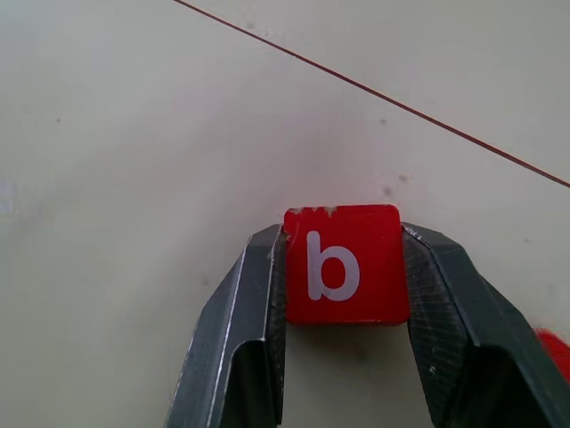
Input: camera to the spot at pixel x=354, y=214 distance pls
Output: Roughly 10.0 cm from the viewpoint.
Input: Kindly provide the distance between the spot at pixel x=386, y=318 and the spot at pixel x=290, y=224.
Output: 3.6 cm
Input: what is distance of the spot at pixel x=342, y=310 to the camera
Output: Maybe 9.1 cm.
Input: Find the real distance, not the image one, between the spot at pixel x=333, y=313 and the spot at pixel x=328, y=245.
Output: My estimate is 1.8 cm.
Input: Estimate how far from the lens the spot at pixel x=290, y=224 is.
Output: Its depth is about 10.3 cm.
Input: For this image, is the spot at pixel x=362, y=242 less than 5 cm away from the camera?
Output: no
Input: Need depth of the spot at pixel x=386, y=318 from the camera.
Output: Maybe 8.8 cm.
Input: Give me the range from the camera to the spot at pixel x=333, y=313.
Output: Estimated at 9.1 cm.
